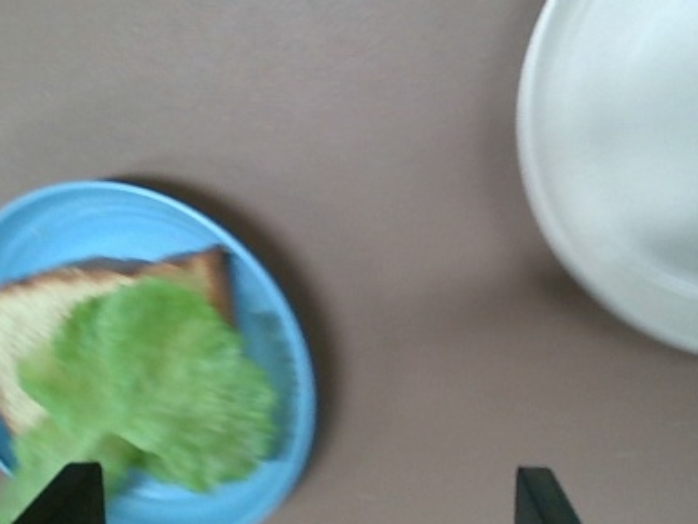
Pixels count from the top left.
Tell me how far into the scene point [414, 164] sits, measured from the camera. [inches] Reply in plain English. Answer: Its depth is about 12.1in.
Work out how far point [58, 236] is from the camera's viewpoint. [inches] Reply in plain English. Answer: 13.6in or so.
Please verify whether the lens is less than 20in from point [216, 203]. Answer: Yes.
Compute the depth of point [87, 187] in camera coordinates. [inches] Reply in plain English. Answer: I'd say 12.5in.
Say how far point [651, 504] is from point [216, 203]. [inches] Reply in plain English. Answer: roughly 9.8in
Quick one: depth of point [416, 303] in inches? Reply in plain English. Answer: I'd say 12.9in.
